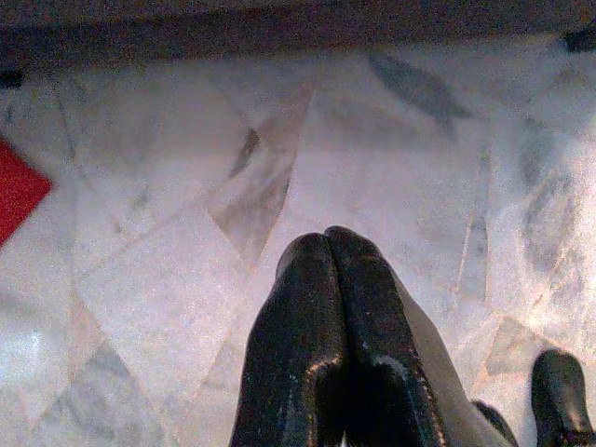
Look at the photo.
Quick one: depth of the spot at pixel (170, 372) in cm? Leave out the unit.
67.6
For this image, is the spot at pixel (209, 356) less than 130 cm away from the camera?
yes
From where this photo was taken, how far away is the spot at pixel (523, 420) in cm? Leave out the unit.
58.2
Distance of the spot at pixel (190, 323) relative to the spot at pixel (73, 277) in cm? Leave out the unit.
27.2
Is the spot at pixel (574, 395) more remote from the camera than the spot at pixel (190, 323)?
no
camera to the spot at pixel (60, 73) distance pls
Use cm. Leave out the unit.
86.6
